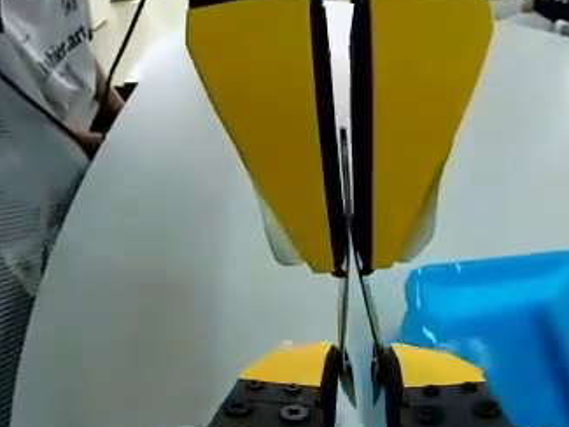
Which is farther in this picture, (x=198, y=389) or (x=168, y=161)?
(x=168, y=161)

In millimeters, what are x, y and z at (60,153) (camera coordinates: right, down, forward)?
(-210, -48, 294)

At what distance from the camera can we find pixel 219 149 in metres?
0.326

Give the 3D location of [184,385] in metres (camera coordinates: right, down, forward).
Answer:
(-0.059, 0.095, 0.187)

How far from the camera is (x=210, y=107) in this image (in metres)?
0.378

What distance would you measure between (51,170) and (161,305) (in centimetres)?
17.0

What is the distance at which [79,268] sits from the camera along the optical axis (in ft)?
0.786

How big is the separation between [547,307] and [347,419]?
0.145 meters

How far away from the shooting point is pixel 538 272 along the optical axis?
0.174m

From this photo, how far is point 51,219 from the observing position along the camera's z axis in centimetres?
27.7

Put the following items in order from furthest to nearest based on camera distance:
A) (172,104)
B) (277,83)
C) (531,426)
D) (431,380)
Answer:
(172,104)
(531,426)
(431,380)
(277,83)

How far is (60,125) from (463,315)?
0.360 m

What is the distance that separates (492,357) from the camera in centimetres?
18.2

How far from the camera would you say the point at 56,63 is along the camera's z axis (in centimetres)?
66.1

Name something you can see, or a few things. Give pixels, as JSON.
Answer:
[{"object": "tweezers", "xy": [349, 268]}]

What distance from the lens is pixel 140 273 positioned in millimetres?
237

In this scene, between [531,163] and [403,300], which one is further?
[531,163]

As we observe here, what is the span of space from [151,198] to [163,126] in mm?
102
